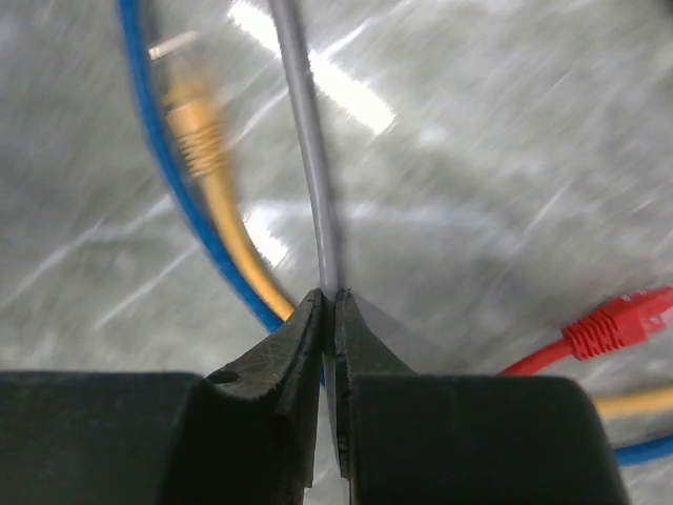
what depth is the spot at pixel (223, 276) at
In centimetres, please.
The depth is 15.3cm.
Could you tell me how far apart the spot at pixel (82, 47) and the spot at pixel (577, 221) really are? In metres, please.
Straight line: 0.180m.
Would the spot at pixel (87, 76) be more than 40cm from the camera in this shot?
no
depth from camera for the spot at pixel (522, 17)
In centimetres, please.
Depth: 12.8cm.
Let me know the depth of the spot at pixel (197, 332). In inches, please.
6.3in or so.
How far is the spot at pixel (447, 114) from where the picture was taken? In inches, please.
Around 5.4in.
